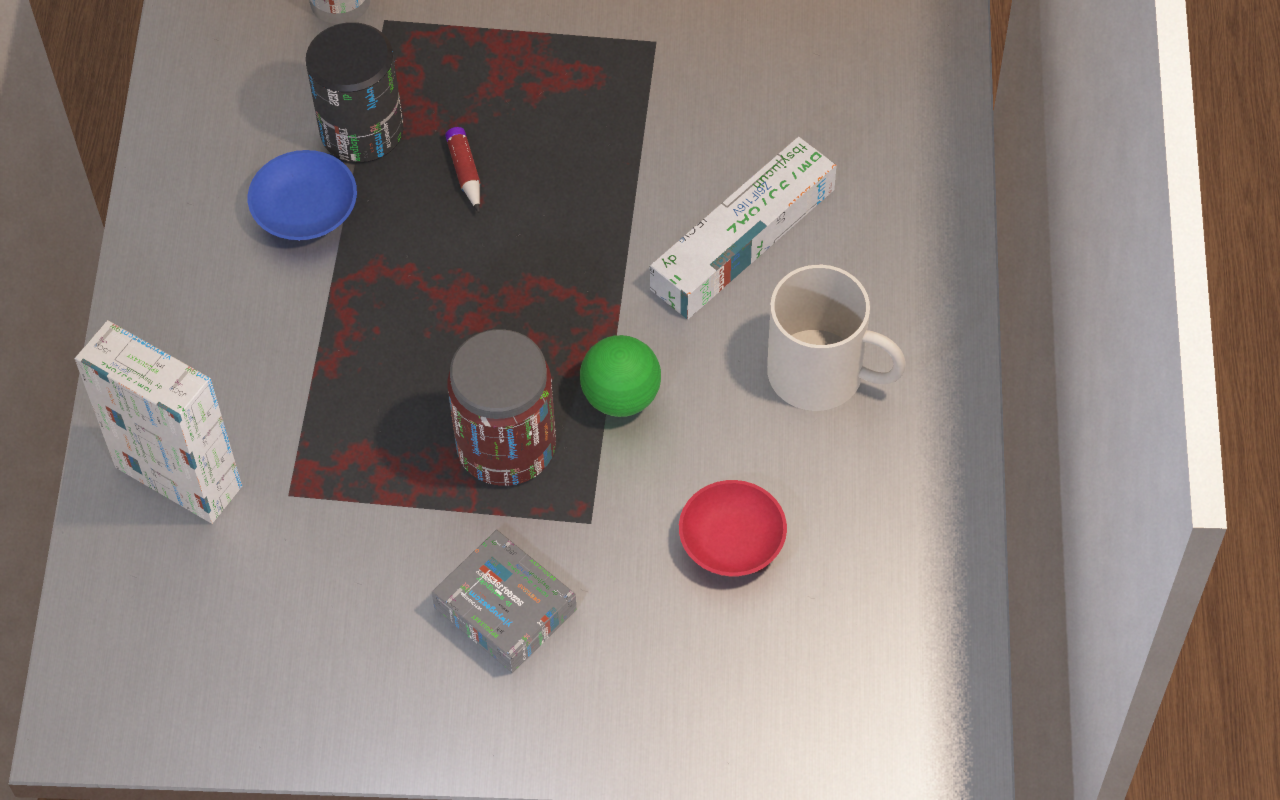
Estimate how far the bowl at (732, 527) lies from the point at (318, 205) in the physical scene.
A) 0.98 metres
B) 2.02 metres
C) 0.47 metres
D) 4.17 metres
C) 0.47 metres
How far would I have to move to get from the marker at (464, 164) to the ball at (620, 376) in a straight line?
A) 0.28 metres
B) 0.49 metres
A) 0.28 metres
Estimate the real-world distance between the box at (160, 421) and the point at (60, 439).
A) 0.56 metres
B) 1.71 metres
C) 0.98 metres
C) 0.98 metres
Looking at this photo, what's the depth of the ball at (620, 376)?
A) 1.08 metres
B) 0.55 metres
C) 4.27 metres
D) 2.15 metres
D) 2.15 metres
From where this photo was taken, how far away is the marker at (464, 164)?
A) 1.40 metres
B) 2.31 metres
B) 2.31 metres
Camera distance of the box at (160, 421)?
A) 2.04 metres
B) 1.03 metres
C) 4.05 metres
A) 2.04 metres
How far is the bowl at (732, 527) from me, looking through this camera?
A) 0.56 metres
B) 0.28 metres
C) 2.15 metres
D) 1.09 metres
C) 2.15 metres
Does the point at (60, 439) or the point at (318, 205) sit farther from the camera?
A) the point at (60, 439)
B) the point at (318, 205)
A) the point at (60, 439)
